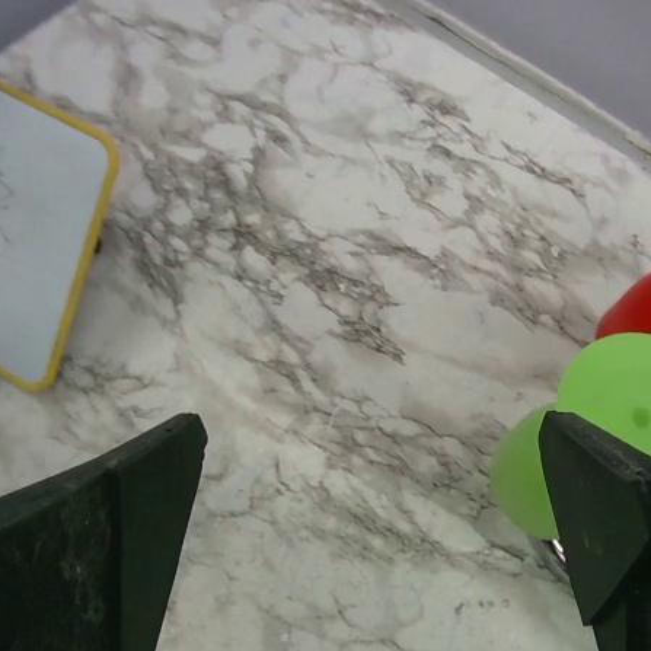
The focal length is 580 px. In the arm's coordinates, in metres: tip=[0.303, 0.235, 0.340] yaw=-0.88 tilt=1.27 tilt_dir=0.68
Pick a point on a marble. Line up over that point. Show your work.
Marble: pixel (367, 248)
Spot straight below the gripper: (369, 534)
Error right in the picture: about -0.004 m
Error up in the picture: about 0.255 m
Picture right, in the arm's axes = (cos(yaw), sin(yaw)) = (cos(-0.88), sin(-0.88)) = (0.637, -0.771)
Picture up, in the arm's axes = (-sin(yaw), cos(yaw)) = (0.771, 0.637)
Move = error right * picture right + error up * picture up = -0.004 * (0.637, -0.771) + 0.255 * (0.771, 0.637) = (0.194, 0.166) m
Target = tip + move = (0.303, 0.235) + (0.194, 0.166) = (0.497, 0.401) m
Distance to move = sqrt(0.194^2 + 0.166^2) = 0.255 m
Lined up before moving (within 0.02 m)? 0.255 >= 0.02, so no
